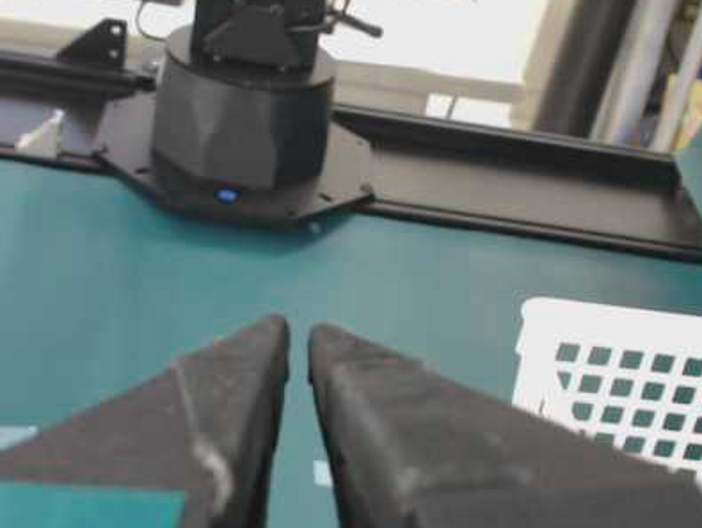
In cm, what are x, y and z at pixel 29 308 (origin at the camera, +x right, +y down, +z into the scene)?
(-18.5, 2.5, 65.6)

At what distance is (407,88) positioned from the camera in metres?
1.320

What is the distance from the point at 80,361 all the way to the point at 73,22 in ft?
2.272

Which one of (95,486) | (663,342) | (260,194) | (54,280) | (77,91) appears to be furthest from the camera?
(77,91)

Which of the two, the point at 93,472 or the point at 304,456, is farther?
the point at 304,456

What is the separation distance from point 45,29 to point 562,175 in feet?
1.901

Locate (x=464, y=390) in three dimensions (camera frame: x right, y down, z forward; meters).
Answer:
(0.012, 0.013, 0.118)

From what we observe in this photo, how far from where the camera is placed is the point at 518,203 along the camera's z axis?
2.959 ft

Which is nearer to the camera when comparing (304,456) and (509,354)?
(304,456)

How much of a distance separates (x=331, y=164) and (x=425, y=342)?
0.202 meters

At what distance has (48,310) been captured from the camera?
0.658 m

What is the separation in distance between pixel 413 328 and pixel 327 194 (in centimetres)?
14.2

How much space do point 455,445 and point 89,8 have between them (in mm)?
1242

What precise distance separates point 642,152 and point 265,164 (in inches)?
14.56

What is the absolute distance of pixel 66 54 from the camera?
966 millimetres

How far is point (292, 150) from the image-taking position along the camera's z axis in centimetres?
79.9

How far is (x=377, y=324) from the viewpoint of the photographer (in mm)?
716

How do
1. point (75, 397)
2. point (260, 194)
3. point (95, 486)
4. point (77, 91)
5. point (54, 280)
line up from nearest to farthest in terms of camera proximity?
point (95, 486)
point (75, 397)
point (54, 280)
point (260, 194)
point (77, 91)

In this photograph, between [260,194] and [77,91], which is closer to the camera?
[260,194]

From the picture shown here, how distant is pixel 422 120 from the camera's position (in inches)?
38.33

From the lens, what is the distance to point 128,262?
2.368 ft

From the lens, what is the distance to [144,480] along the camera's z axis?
0.314 feet

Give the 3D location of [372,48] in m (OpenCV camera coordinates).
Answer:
(0.024, -0.247, 1.340)
